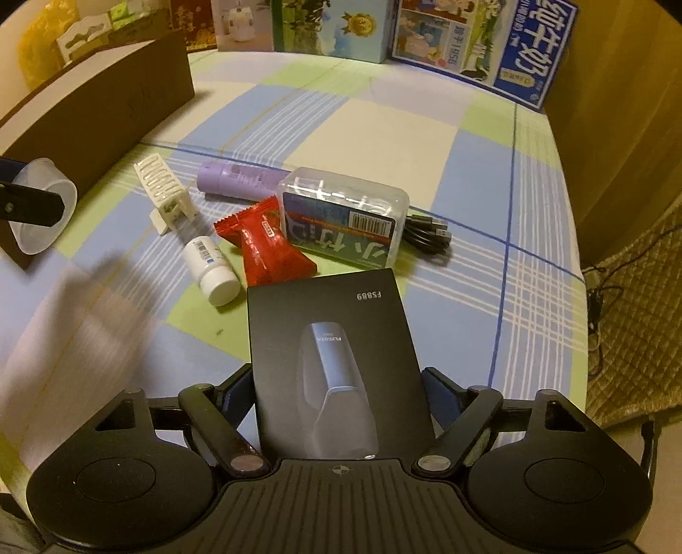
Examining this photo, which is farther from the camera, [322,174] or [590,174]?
[590,174]

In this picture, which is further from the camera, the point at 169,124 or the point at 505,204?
the point at 169,124

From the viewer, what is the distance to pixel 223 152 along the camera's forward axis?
0.293m

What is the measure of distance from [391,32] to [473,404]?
561 mm

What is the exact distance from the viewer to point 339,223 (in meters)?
0.200

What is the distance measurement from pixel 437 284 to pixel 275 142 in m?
0.220

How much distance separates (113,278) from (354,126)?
0.945ft

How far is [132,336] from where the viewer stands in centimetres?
19.0

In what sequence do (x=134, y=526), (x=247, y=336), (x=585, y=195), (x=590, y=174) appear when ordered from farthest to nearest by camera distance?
(x=585, y=195), (x=590, y=174), (x=247, y=336), (x=134, y=526)

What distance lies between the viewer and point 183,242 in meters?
0.234

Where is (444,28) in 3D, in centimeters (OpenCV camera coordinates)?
(16.3, -42.2, 35.5)

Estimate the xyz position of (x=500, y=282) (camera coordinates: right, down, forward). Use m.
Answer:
(0.125, -0.009, 0.229)

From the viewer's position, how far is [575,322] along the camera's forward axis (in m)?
0.214

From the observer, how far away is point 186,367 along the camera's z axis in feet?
0.599

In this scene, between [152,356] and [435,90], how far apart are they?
1.569ft

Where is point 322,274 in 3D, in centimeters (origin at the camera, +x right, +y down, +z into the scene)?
(-1.4, -1.4, 22.5)

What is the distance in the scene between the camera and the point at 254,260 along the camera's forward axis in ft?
0.661

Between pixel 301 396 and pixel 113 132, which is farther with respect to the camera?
pixel 113 132

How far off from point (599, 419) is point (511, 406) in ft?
2.158

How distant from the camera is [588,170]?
51.4 cm

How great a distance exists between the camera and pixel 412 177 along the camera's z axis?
281 mm

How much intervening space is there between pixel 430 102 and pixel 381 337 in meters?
0.379

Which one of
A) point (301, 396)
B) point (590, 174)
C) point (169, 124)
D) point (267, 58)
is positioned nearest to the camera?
point (301, 396)
